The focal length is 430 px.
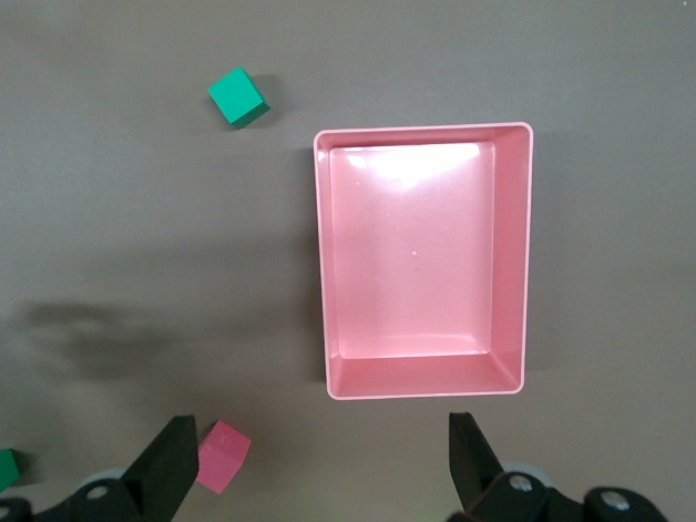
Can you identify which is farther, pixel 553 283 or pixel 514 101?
pixel 553 283

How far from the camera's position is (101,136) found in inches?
22.53

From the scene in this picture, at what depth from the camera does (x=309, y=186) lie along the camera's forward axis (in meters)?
0.58

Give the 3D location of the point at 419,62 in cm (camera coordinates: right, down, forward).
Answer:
(9.1, -25.3, 54.5)

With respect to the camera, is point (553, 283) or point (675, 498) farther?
point (675, 498)

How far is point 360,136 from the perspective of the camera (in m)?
0.50

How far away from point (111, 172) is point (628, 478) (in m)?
0.89

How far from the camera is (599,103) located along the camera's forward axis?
548mm

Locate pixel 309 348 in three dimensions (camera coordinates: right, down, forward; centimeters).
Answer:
(-5.5, 12.7, 62.4)

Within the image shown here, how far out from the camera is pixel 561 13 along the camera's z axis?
0.53 metres

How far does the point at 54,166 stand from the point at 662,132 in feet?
2.66

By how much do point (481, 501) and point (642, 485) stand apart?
75.7cm

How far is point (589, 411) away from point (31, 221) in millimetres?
850

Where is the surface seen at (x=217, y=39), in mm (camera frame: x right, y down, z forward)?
(-166, -283, 546)

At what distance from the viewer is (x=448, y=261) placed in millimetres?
593

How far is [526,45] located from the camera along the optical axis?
538 mm

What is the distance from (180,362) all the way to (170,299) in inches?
3.83

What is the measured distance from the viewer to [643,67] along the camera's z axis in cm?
53.8

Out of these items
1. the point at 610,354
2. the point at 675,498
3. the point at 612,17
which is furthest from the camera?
the point at 675,498

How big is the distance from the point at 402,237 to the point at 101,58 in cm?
45.8

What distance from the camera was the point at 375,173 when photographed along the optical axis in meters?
0.57

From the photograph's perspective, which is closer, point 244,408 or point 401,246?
point 401,246

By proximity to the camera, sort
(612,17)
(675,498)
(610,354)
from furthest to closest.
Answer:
(675,498), (610,354), (612,17)
